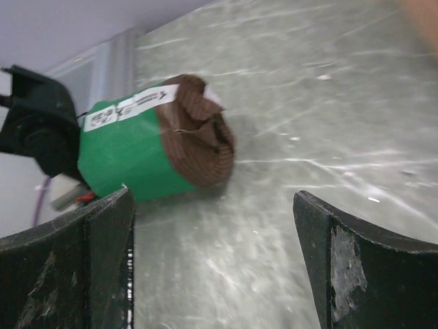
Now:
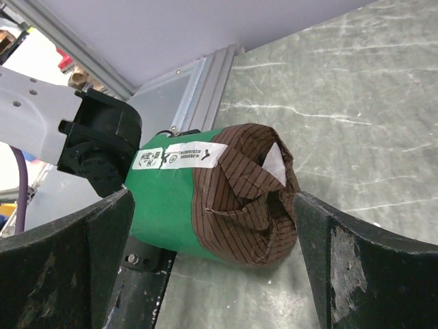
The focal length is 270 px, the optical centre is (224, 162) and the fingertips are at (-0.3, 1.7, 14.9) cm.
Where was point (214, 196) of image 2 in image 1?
[179, 121]
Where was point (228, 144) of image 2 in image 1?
[179, 83]
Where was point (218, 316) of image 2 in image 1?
[190, 237]
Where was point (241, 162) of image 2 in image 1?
[191, 95]
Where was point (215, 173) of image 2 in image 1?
[175, 105]
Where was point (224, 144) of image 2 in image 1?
[176, 84]
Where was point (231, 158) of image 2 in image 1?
[183, 93]
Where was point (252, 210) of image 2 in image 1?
[205, 130]
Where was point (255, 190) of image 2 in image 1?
[205, 114]
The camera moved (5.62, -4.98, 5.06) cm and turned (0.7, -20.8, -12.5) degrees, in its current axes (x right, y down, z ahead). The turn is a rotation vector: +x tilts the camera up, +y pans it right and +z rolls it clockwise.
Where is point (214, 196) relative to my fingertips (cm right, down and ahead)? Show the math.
Same point in image 1: (179, 121)
Lens distortion: small
Without the rotation = (179, 121) rotated by (-0.7, 20.8, 12.5) degrees = (287, 126)
Parallax in x = 287 - 214 = 73 px
Pixels from centre = 287 - 224 = 63 px
Depth = (focal length · move right - pixels from centre · move ahead) / parallax = (270 · 5.62 - 63 · 5.06) / 73 = (1517.4 - 318.78) / 73 = 1198.62 / 73 = 16.4 cm
Right of the camera = (x - centre x) · depth / focal length = (214 - 224) · 16.4 / 270 = -0.6 cm
Down from the camera = (y - centre y) · depth / focal length = (196 - 162) · 16.4 / 270 = 2.1 cm
Offset = (right, down, depth) - fingertips = (-0.6, 2.1, 16.4) - (-0.3, 1.7, 14.9) = (-0.3, 0.4, 1.5) cm
Between the fingers? maybe
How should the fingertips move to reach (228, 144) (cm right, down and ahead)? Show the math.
Same point in image 1: (179, 83)
Lens distortion: small
Without the rotation = (179, 83) rotated by (-0.7, 20.8, 12.5) degrees = (296, 88)
Parallax in x = 296 - 228 = 68 px
Pixels from centre = 296 - 224 = 72 px
Depth = (focal length · move right - pixels from centre · move ahead) / parallax = (270 · 5.62 - 72 · 5.06) / 68 = (1517.4 - 364.32) / 68 = 1153.08 / 68 = 17.0 cm
Right of the camera = (x - centre x) · depth / focal length = (228 - 224) · 17.0 / 270 = 0.3 cm
Down from the camera = (y - centre y) · depth / focal length = (144 - 162) · 17.0 / 270 = -1.1 cm
Offset = (right, down, depth) - fingertips = (0.3, -1.1, 17.0) - (-0.3, 1.7, 14.9) = (0.6, -2.8, 2.1) cm
Between the fingers? no
